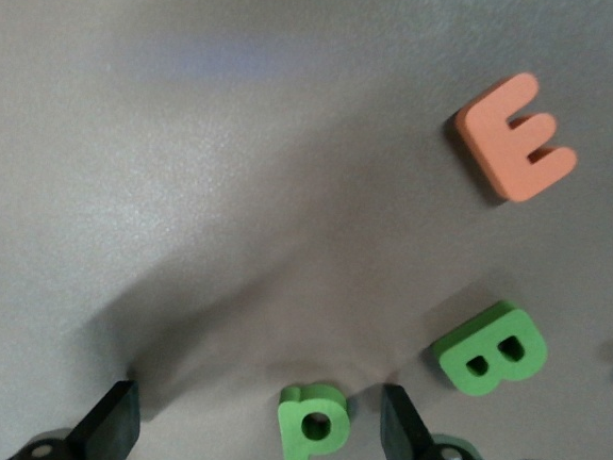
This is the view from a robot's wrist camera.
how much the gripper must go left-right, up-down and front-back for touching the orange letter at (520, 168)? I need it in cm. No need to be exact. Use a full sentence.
In gripper coordinates, the offset from the fingertips to the orange letter at (520, 168) is 8 centimeters to the right, 9 centimeters up and 4 centimeters back.
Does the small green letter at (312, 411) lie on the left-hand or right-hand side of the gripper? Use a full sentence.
The side of the gripper that the small green letter at (312, 411) is on is the right.
